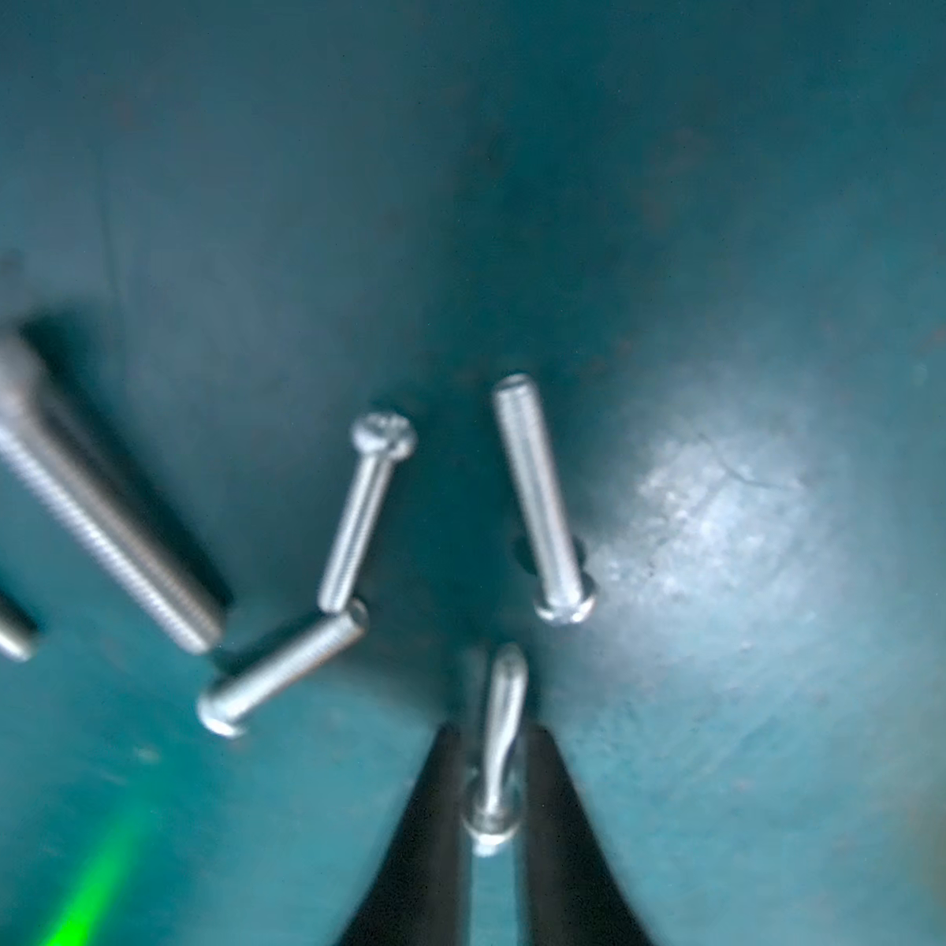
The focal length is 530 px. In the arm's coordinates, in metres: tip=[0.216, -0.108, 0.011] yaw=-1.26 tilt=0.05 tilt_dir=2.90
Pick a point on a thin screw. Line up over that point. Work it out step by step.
Thin screw: pixel (564, 605)
Going straight down, the gripper lands at: (497, 758)
Gap right in the picture ≈ 0.010 m
Gap up in the picture ≈ 0.032 m
Picture right, in the arm's axes = (cos(yaw), sin(yaw)) = (cos(-1.26), sin(-1.26)) = (0.306, -0.952)
Picture up, in the arm's axes = (-sin(yaw), cos(yaw)) = (0.952, 0.306)
Move = gap right × picture right + gap up × picture up = 0.010 × (0.306, -0.952) + 0.032 × (0.952, 0.306) = (0.034, 0.000) m
New position = tip + move = (0.216, -0.108) + (0.034, 0.000) = (0.250, -0.108) m
Length of the move = √(0.034² + 0.000²) = 0.034 m
Lined up before moving (within 0.02 m)? 0.034 ≥ 0.02, so no
